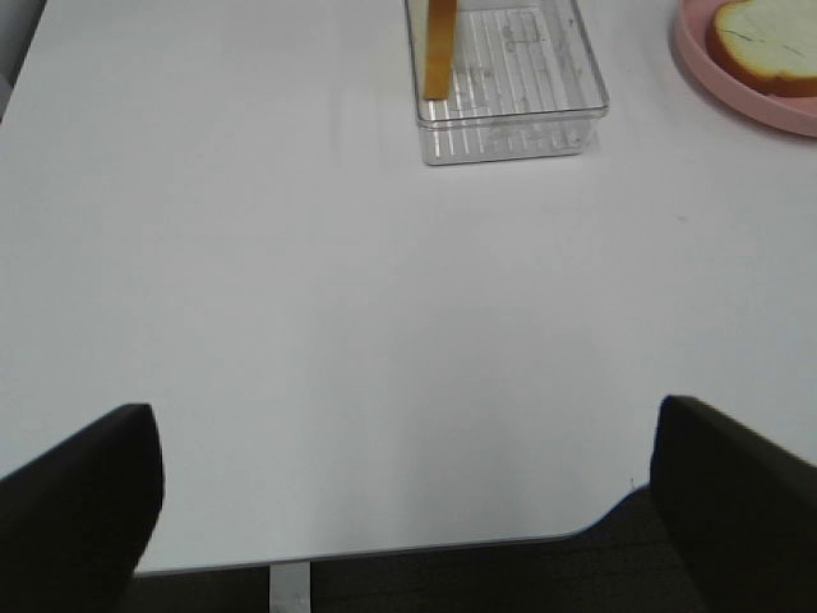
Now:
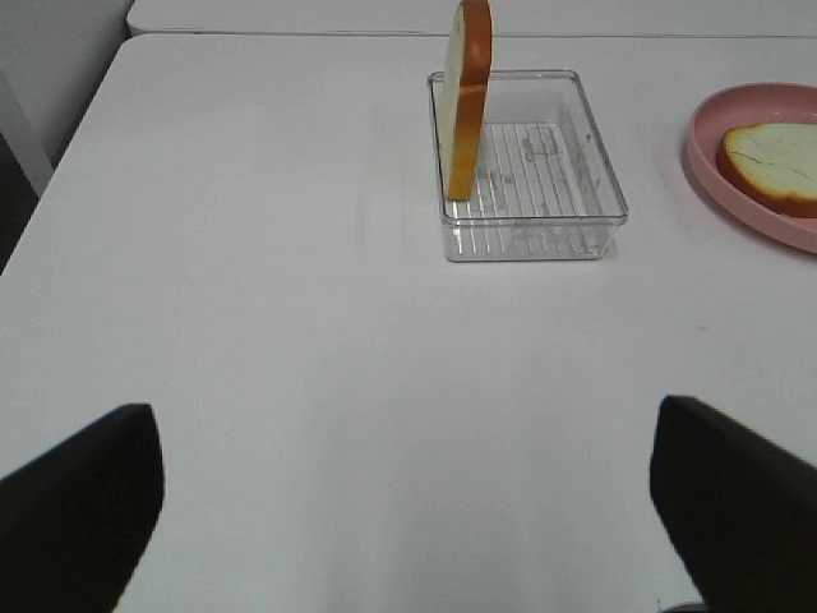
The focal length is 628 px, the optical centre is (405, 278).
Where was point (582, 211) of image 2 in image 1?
[564, 103]
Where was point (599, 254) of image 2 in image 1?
[581, 148]
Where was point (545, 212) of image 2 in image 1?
[526, 107]
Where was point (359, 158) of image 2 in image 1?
[330, 58]
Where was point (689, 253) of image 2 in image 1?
[674, 142]
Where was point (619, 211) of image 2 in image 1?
[600, 102]
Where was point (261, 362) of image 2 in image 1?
[243, 279]
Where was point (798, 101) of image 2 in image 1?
out of view
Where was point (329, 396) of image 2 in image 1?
[313, 309]
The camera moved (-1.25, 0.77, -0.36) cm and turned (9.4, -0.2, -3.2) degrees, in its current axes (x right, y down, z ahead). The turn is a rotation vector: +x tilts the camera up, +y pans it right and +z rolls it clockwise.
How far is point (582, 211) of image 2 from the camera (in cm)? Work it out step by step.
In image 1: (564, 103)
Lens distortion: small
With the camera's turn undone = (564, 103) rotated by (-9.4, 0.2, 3.2) degrees = (568, 219)
Parallax in x = 568 − 582 = -14 px
Pixels from centre = 568 − 405 = 163 px
Depth = (focal length × move right − pixels from centre × move ahead) / parallax = (628 × (-1.25) − 163 × (-0.36)) / (-14) = (-785 − (-58.68)) / (-14) = -726.32 / (-14) = 51.9 cm
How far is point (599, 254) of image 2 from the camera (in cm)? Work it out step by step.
In image 1: (581, 148)
Lens distortion: small
With the camera's turn undone = (581, 148) rotated by (-9.4, 0.2, 3.2) degrees = (584, 263)
Parallax in x = 584 − 599 = -15 px
Pixels from centre = 584 − 405 = 179 px
Depth = (focal length × move right − pixels from centre × move ahead) / parallax = (628 × (-1.25) − 179 × (-0.36)) / (-15) = (-785 − (-64.44)) / (-15) = -720.56 / (-15) = 48.0 cm
